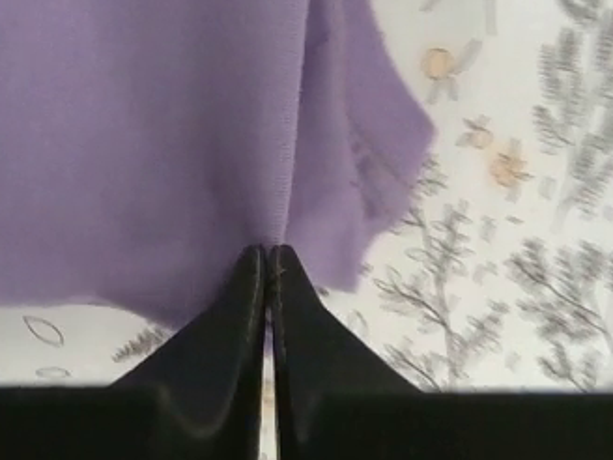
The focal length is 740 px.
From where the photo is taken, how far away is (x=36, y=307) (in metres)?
0.20

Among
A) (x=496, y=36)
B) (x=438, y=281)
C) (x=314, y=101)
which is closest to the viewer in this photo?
(x=314, y=101)

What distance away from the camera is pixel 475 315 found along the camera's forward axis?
242 millimetres

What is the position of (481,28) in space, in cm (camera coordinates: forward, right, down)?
(20.7, 5.0, -5.7)

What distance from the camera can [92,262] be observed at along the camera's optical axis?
17.8cm

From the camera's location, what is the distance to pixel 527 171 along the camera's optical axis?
22.9 centimetres

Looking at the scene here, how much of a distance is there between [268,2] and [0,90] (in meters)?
0.06

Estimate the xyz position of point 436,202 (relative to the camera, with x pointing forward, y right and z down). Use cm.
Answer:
(22.3, 3.9, -0.8)

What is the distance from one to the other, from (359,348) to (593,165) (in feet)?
0.55

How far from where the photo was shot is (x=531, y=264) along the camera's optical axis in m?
0.24

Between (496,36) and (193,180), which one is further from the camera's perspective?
(496,36)

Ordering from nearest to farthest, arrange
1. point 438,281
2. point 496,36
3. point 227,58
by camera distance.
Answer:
point 227,58, point 496,36, point 438,281

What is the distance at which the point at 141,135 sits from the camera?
0.553 ft

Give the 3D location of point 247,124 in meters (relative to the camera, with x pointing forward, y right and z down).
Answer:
(0.169, -0.014, -0.025)

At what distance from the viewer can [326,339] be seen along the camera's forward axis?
0.319ft

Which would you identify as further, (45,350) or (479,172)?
(479,172)

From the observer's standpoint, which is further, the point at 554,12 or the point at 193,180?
the point at 554,12

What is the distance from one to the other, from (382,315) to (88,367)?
0.09 m

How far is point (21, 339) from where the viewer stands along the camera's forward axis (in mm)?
198

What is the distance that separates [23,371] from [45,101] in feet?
0.27

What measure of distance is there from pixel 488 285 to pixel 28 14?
6.28 inches

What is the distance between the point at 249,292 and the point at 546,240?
151 millimetres

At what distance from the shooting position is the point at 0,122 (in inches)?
6.29
